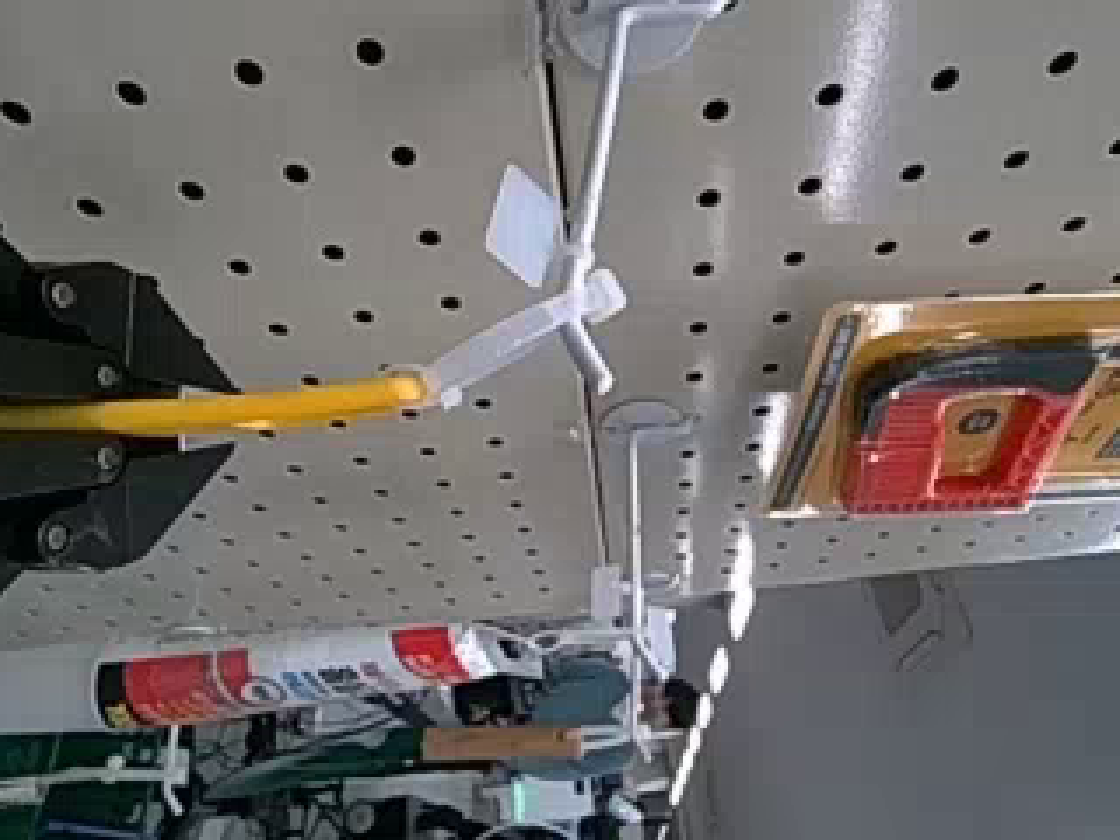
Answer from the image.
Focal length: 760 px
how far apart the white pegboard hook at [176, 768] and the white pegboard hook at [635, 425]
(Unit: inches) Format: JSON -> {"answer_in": 13.6}
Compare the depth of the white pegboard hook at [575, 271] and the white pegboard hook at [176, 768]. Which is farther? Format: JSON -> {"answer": "white pegboard hook at [176, 768]"}
